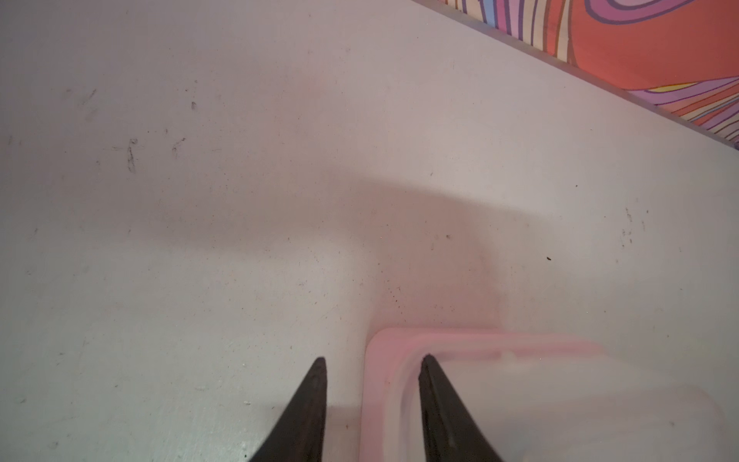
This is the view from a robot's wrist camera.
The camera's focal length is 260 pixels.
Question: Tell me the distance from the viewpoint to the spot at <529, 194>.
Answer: 27.4cm.

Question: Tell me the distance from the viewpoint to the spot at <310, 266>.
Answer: 19.6cm.

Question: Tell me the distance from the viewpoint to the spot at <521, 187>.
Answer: 27.2cm.

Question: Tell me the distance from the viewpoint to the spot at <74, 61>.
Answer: 17.0cm.

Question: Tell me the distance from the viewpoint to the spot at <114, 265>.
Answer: 16.1cm.

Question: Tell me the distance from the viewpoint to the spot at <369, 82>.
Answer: 23.6cm.

